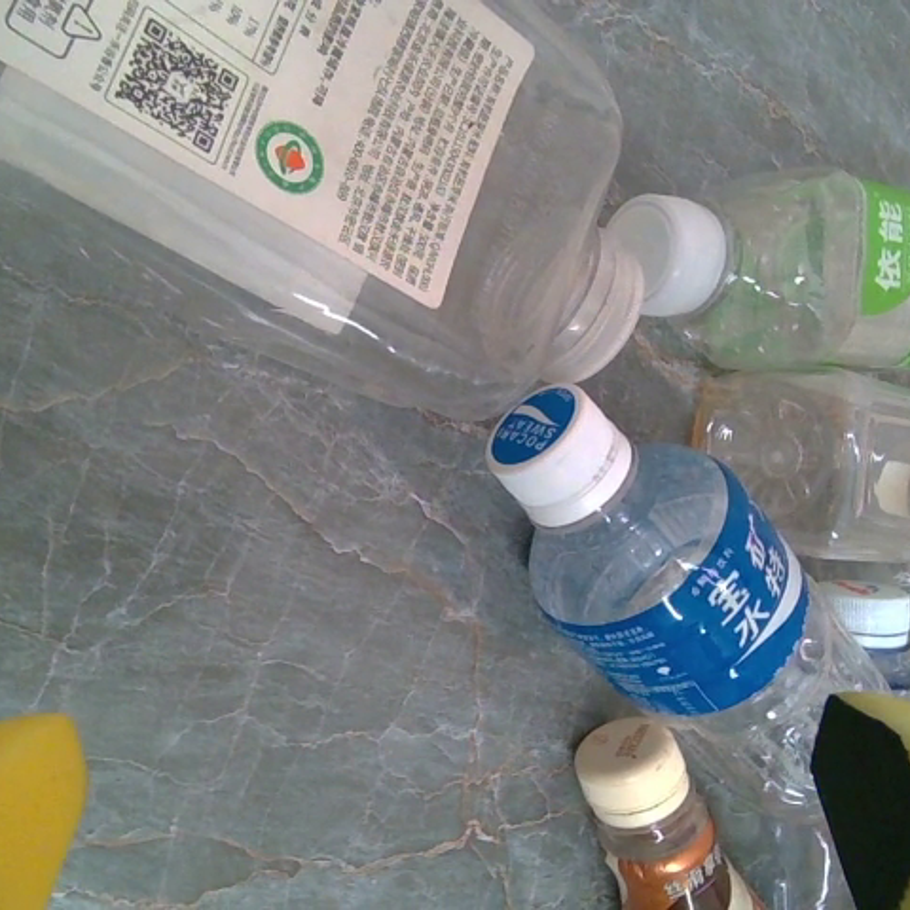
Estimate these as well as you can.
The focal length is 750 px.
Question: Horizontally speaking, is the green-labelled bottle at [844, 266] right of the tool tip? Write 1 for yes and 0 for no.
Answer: 1

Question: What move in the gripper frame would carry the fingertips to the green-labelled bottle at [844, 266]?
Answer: right by 0.112 m, up by 0.029 m and forward by 0.144 m

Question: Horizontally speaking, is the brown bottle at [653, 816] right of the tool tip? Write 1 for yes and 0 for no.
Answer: 1

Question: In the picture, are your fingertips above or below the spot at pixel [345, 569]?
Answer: below

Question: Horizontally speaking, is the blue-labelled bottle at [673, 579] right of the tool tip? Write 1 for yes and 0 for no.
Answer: 1

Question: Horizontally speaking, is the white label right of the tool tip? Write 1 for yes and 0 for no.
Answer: 0

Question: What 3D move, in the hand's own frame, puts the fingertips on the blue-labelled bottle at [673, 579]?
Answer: right by 0.053 m, down by 0.030 m and forward by 0.076 m

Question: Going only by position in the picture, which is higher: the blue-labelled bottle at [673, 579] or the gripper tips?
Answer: the blue-labelled bottle at [673, 579]

